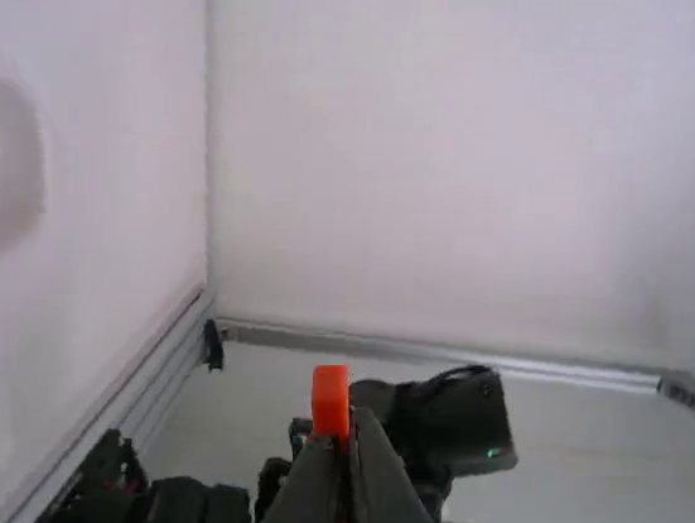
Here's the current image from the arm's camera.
Q: Am I right that pixel [524, 503] is closer to the camera than the walls at [458, 139], or not? (Y/N)
A: Y.
Q: Is pixel [337, 245] nearer the camera than pixel [302, 497] is? (Y/N)
A: N.
Q: Tell me if pixel [532, 149] is beyond 50 centimeters from the camera. (Y/N)
A: Y.
Q: Distance of pixel [134, 164] from the lens, in centimeters? Use a full sentence.
A: From where the picture was taken, pixel [134, 164] is about 65.4 centimeters away.
Q: Tell me the distance from the camera to pixel [435, 174]. [centimeters] Use a full sentence.
A: In this image, the depth of pixel [435, 174] is roughly 90.4 centimeters.
Q: Estimate how far from the lens pixel [100, 51] is. [centimeters] Tell me briefly.
A: Pixel [100, 51] has a depth from the camera of 54.1 centimeters.
